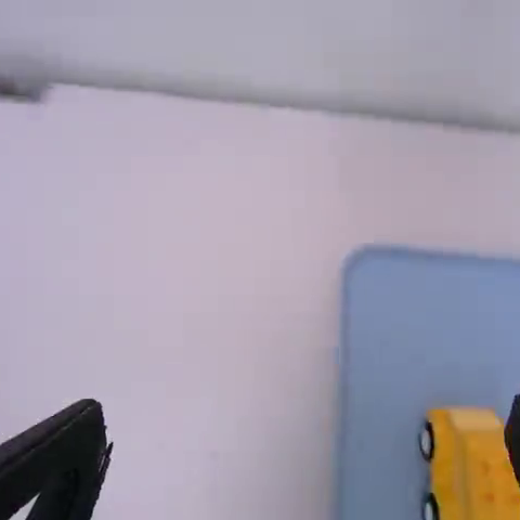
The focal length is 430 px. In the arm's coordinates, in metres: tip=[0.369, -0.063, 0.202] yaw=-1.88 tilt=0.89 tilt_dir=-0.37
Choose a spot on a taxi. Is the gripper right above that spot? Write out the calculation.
Taxi: at (480, 465)
Going straight down, the gripper lands at: (286, 451)
Offset right in the image: about 0.122 m
Offset up in the image: about -0.010 m
Image right, in the arm's axes = (cos(yaw), sin(yaw)) = (cos(-1.88), sin(-1.88)) = (-0.304, -0.953)
Image up, in the arm's axes = (-sin(yaw), cos(yaw)) = (0.953, -0.304)
Move = offset right * image right + offset up * image up = 0.122 * (-0.304, -0.953) + (-0.010) * (0.953, -0.304) = (-0.047, -0.113) m
Target = tip + move = (0.369, -0.063) + (-0.047, -0.113) = (0.322, -0.176) m
Length of the move = sqrt((-0.047)^2 + (-0.113)^2) = 0.122 m
Lined up (within 0.02 m)? 0.122 >= 0.02, so no
